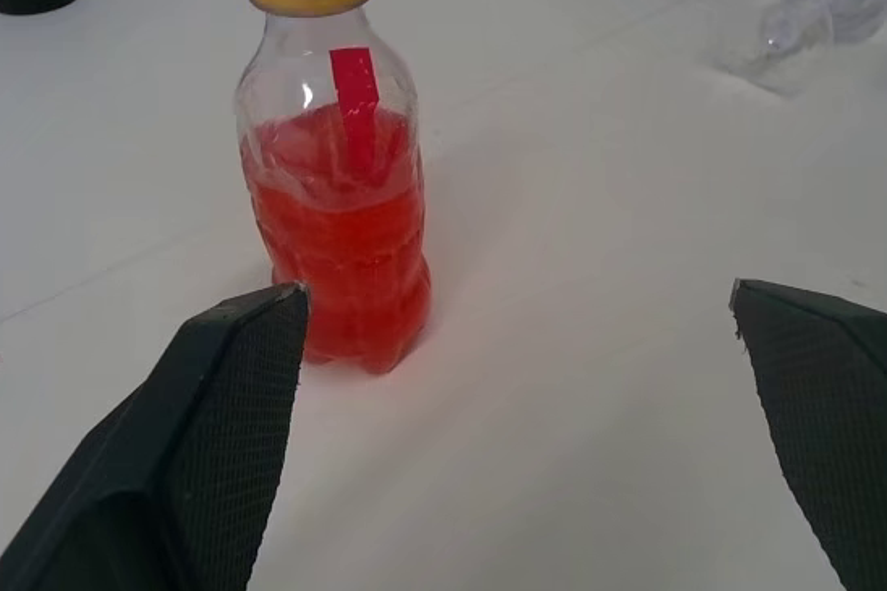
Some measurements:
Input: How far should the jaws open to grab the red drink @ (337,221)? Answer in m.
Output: About 0.053 m across.
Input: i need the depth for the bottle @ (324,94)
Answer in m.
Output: Estimated at 0.176 m.
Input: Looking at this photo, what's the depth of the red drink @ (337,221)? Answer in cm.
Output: Looks like 19.6 cm.
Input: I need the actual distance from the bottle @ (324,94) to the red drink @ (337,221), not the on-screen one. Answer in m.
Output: Around 0.040 m, point to point.
